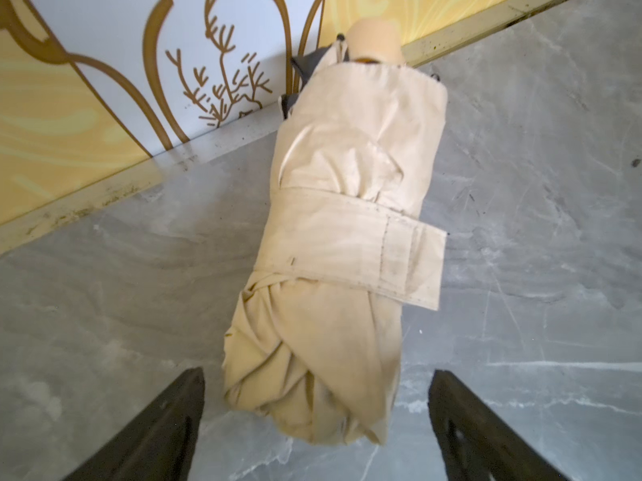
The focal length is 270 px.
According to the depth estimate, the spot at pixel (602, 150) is 19.4 cm from the camera.
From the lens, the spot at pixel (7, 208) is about 13.9 cm away.
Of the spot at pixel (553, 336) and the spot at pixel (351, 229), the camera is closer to the spot at pixel (351, 229).
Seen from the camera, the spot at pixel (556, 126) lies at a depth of 19.5 cm.
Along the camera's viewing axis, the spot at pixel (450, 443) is 8.5 cm out.
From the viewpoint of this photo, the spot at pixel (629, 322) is 16.1 cm away.
